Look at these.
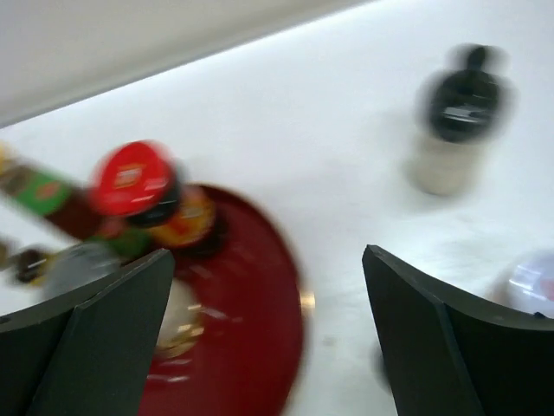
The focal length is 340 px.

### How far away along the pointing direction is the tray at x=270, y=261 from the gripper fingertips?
0.106 metres.

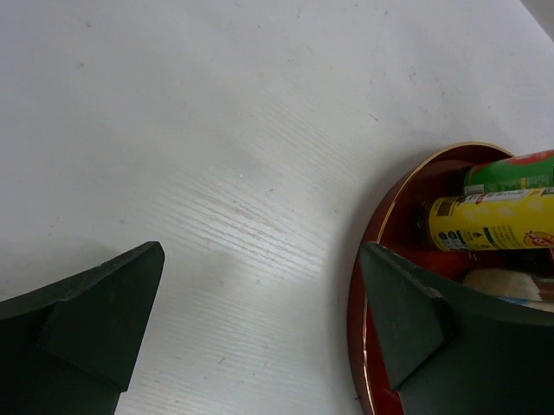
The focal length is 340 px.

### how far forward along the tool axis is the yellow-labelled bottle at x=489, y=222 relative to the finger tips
0.054 metres.

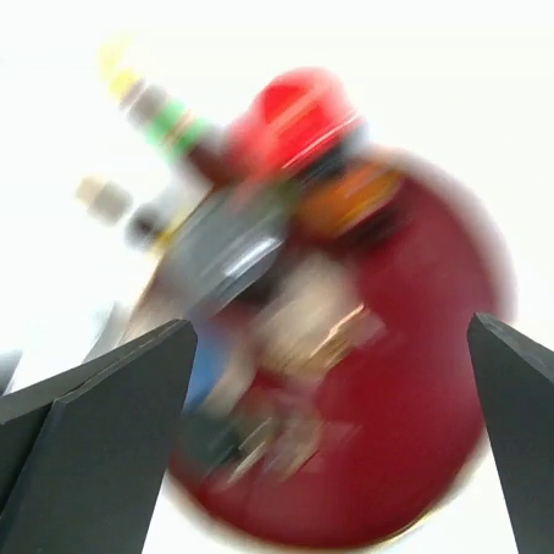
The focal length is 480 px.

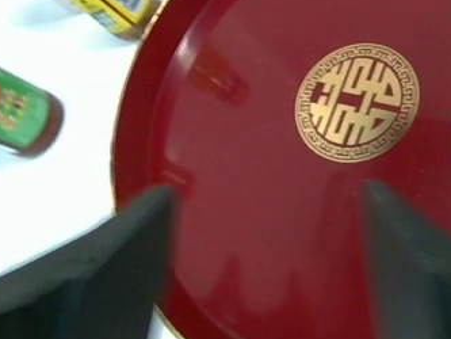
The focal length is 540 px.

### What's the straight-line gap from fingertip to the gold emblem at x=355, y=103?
0.153 metres.

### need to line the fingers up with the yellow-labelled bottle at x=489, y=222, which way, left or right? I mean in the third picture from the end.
Right.

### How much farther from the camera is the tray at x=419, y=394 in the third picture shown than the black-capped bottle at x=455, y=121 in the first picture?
0.067 metres.

